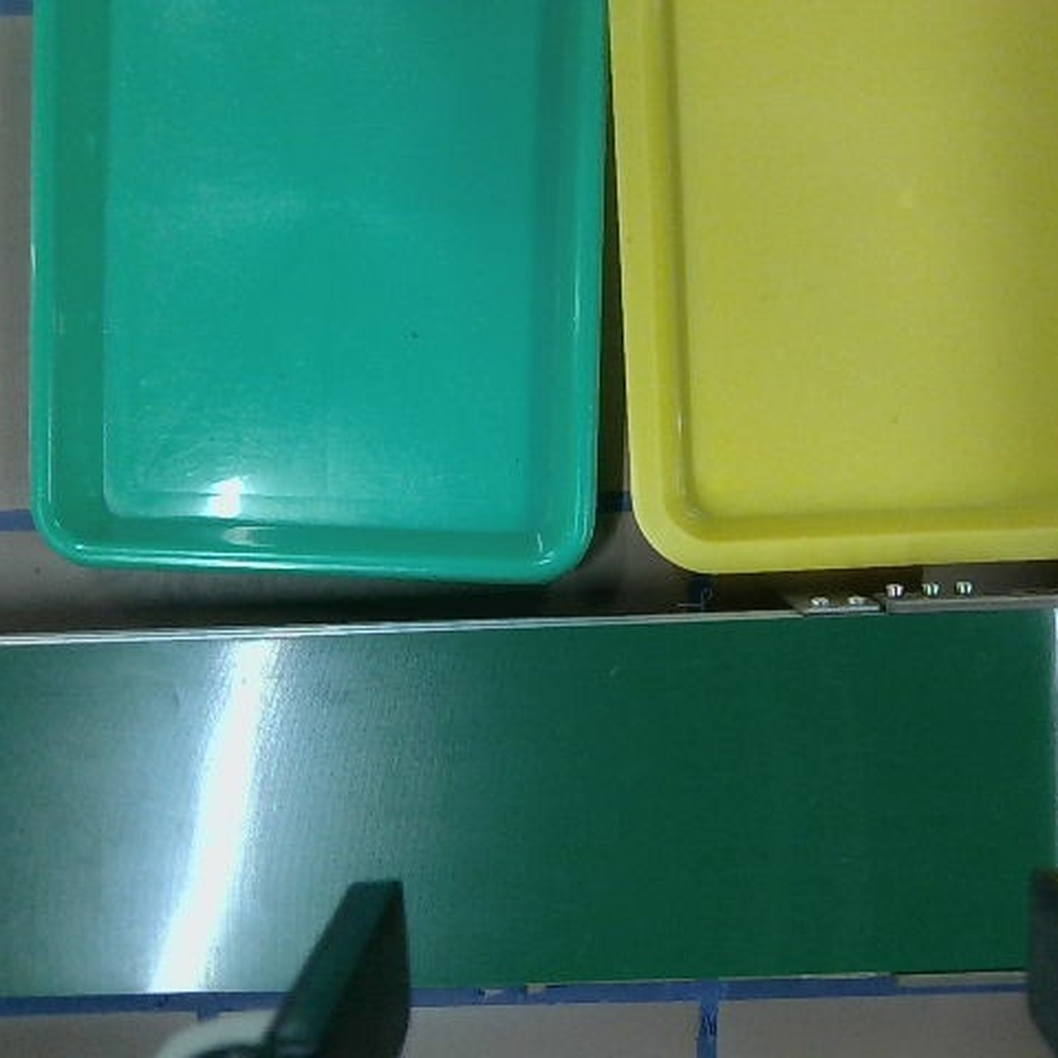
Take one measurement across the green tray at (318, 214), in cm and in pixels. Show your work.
Real size ≈ 25.1 cm
Opposite edges: (34, 290), (598, 290)
Size in the image = 598 − 34 = 564 px
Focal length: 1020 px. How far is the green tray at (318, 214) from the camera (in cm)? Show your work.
Depth = focal length × real size ÷ size in the image = 1020 × 25.1 ÷ 564 = 45.4 cm
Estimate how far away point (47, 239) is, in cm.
45.1
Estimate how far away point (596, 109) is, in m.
0.446
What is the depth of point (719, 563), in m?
0.454
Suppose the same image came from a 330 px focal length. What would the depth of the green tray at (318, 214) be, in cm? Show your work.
Depth = focal length × real size ÷ size in the image = 330 × 25.1 ÷ 564 = 14.7 cm
